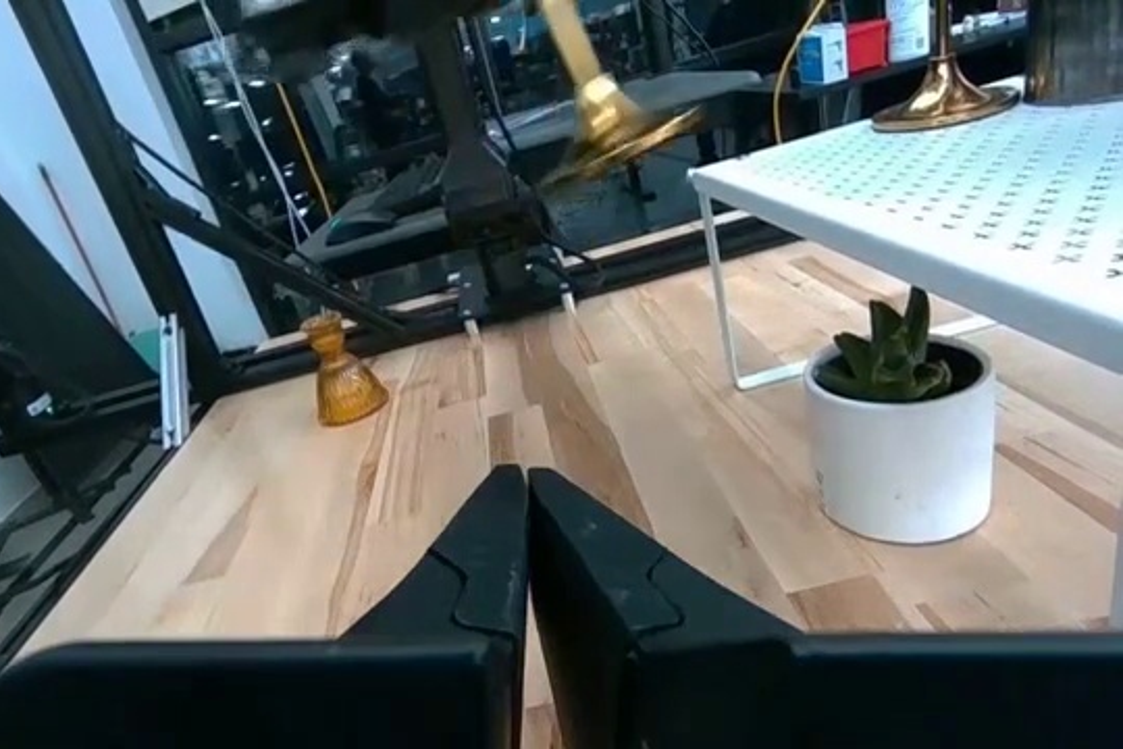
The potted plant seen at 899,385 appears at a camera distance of 0.29 meters.
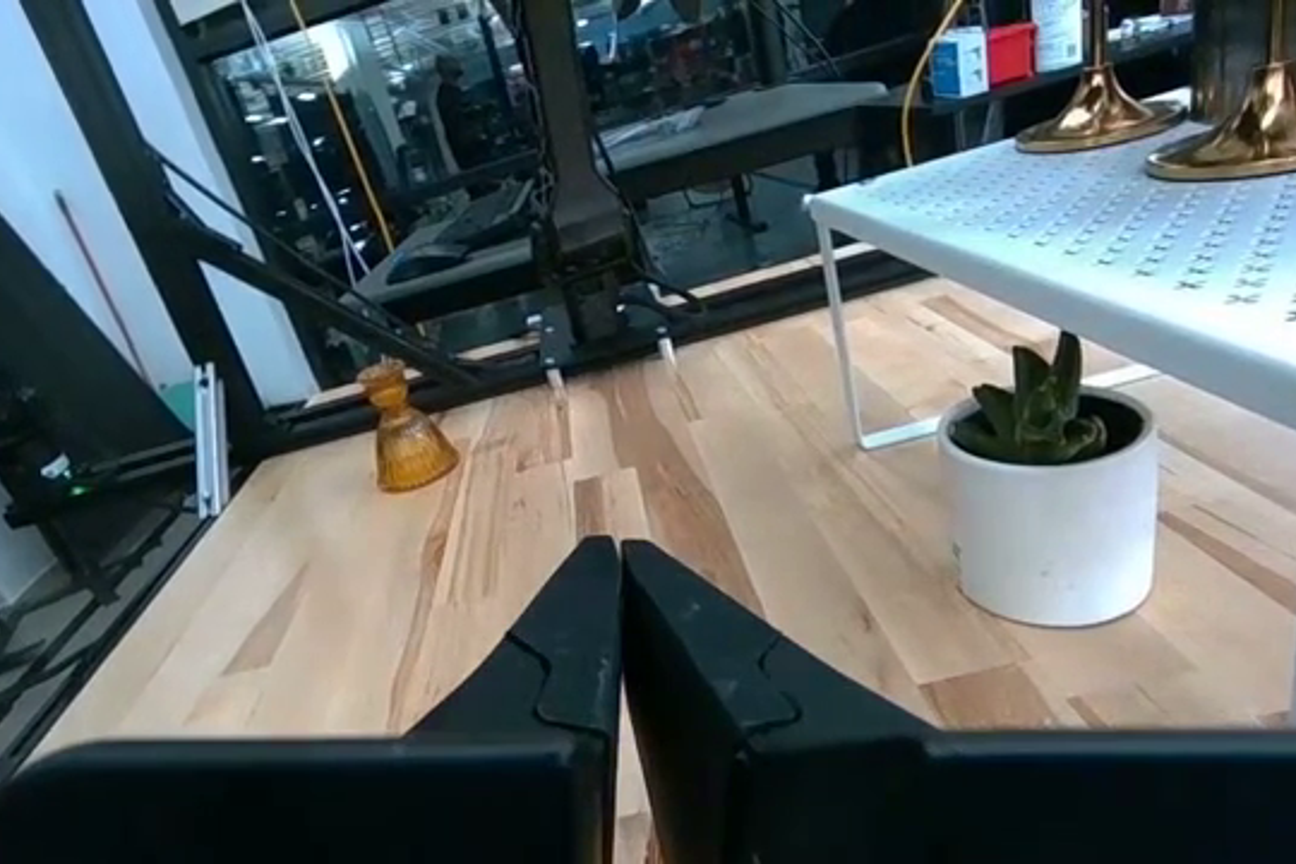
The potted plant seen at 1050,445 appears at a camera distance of 0.29 meters.
